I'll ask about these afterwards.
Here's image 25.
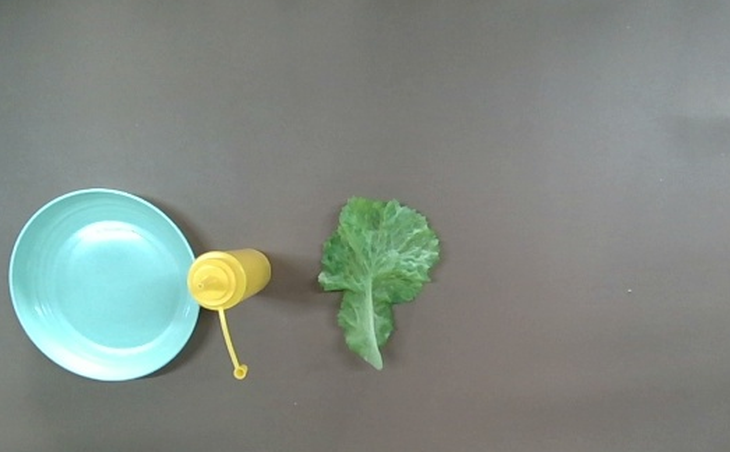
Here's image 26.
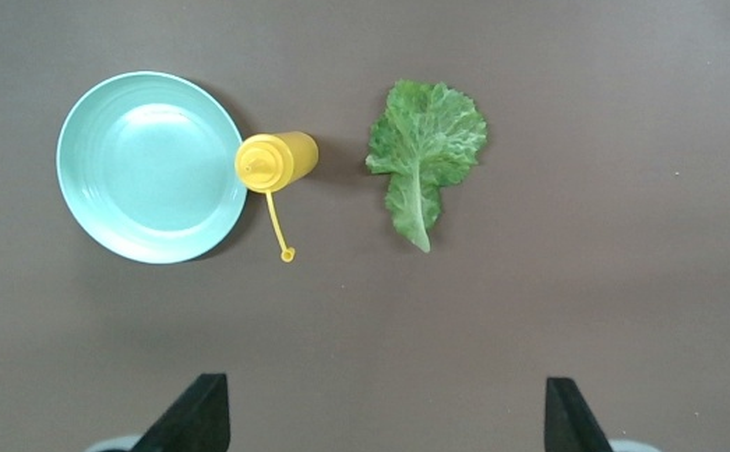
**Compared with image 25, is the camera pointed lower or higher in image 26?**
Lower

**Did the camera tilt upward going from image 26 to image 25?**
Yes

